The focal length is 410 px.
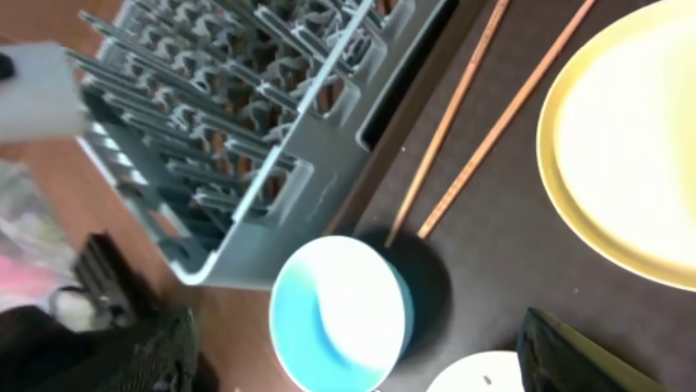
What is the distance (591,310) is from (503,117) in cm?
14.8

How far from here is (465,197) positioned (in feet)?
1.056

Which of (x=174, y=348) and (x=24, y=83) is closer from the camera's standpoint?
(x=174, y=348)

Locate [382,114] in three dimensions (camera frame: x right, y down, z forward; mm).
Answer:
(30, -70, 354)

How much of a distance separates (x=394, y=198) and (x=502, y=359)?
0.498ft

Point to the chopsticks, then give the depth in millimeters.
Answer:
(516, 105), 310 millimeters

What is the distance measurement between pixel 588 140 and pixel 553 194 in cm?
4.7

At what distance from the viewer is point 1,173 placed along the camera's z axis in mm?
766

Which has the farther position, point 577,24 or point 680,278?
point 577,24

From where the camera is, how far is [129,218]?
0.549m

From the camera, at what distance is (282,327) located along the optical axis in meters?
0.342

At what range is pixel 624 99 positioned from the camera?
275mm

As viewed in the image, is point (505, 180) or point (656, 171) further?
point (505, 180)

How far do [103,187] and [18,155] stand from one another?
31.7cm

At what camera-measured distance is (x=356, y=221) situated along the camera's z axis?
14.41 inches

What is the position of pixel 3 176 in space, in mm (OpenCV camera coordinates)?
(-646, -36, 771)

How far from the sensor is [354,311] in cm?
35.0

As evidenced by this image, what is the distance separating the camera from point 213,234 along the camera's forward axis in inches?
16.34
